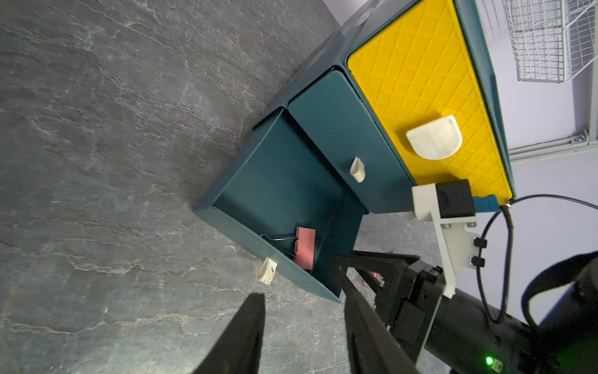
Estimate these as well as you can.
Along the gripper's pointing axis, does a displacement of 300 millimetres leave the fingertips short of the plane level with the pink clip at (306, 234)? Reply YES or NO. NO
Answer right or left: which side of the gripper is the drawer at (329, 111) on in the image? right
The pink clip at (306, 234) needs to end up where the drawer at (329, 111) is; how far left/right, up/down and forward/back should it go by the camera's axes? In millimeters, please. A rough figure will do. 19 to the right, 131 up and 96 back
